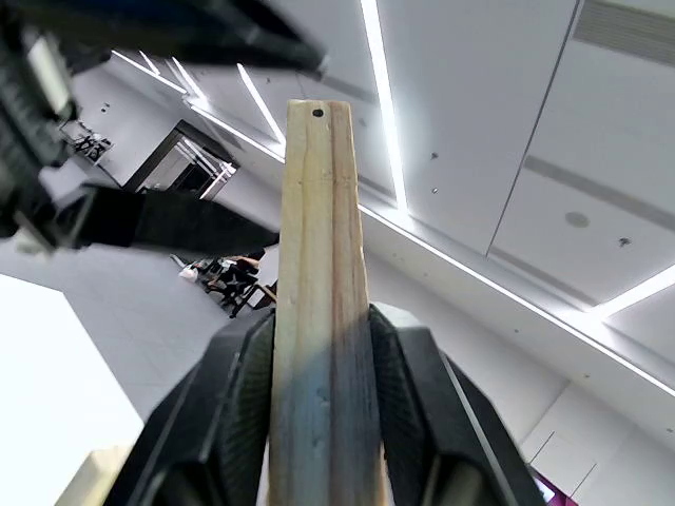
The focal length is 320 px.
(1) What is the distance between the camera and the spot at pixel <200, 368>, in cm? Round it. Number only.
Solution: 7
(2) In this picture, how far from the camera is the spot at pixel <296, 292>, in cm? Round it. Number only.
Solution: 10
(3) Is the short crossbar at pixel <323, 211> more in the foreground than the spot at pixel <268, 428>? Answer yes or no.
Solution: no
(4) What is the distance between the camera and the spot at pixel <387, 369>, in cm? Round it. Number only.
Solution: 8
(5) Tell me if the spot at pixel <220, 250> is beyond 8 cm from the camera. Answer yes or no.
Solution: yes
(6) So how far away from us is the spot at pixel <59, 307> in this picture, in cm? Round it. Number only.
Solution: 70
